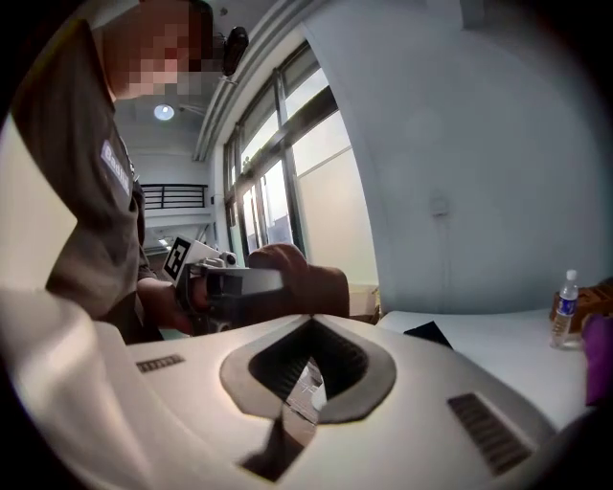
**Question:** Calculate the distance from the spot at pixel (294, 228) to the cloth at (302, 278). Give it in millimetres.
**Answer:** roughly 1487 mm

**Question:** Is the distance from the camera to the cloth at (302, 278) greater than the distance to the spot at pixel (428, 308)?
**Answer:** no

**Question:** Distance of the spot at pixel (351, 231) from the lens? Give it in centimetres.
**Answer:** roughly 121.1 cm

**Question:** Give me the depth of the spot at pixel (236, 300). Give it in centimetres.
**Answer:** roughly 14.3 cm

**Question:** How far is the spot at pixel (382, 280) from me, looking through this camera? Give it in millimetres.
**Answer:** roughly 746 mm

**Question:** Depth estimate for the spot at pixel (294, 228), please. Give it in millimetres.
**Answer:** roughly 1614 mm

